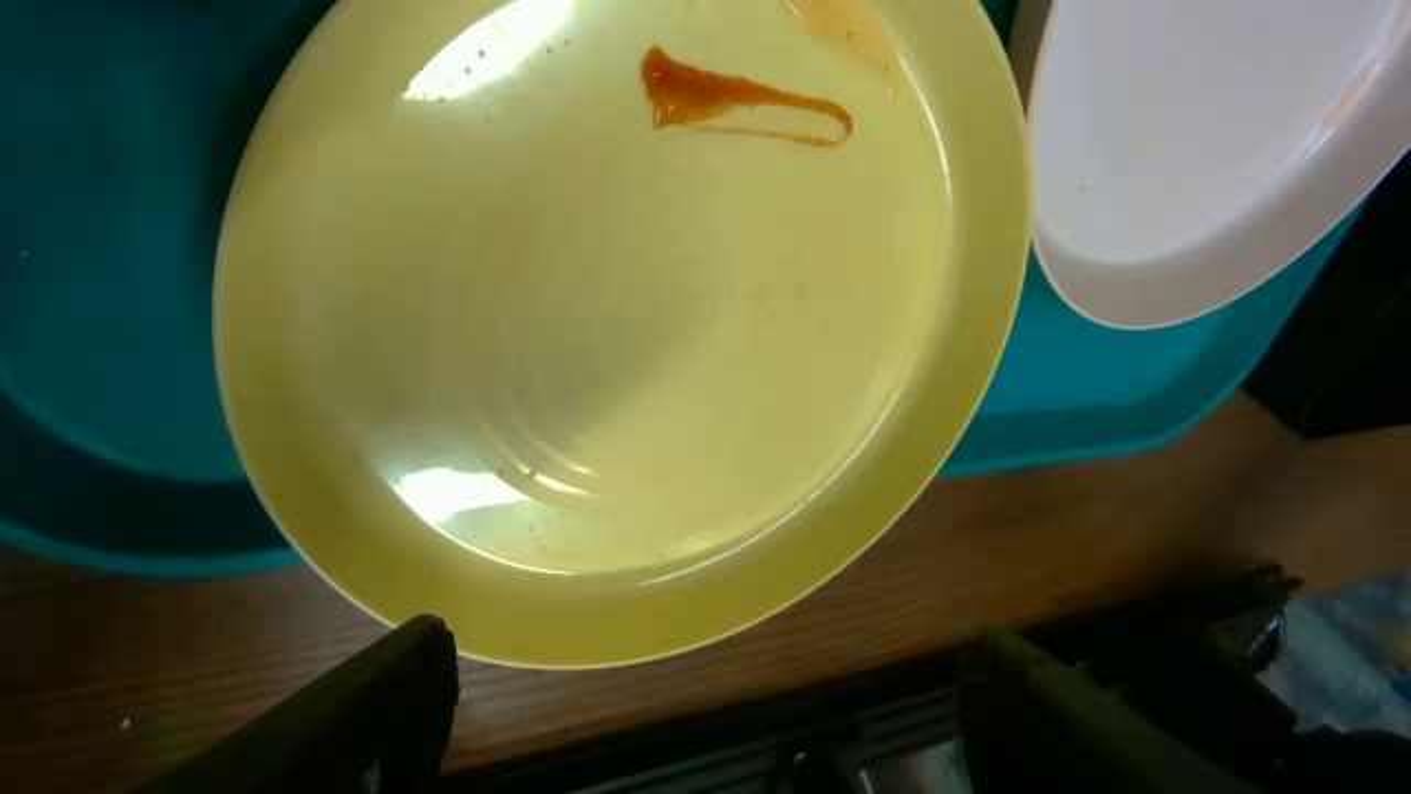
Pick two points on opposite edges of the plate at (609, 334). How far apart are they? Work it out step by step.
Actual size ≈ 18.4 cm
Opposite edges: (217, 334), (1006, 334)
Apparent size = 1006 - 217 = 789 px
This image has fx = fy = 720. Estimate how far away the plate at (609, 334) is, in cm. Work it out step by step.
Depth = focal length · actual size / apparent size = 720 · 18.4 / 789 = 16.8 cm
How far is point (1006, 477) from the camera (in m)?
0.298
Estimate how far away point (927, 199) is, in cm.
18.9
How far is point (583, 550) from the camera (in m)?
0.199
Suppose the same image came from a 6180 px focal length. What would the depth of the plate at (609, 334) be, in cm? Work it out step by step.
Depth = focal length · actual size / apparent size = 6180 · 18.4 / 789 = 144.1 cm
